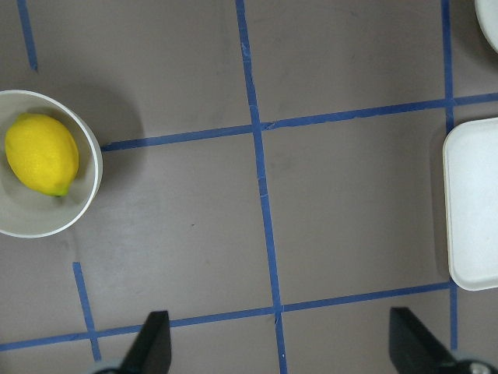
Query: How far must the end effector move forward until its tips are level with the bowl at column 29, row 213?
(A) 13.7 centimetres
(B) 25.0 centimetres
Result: B
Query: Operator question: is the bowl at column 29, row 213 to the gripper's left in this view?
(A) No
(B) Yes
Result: B
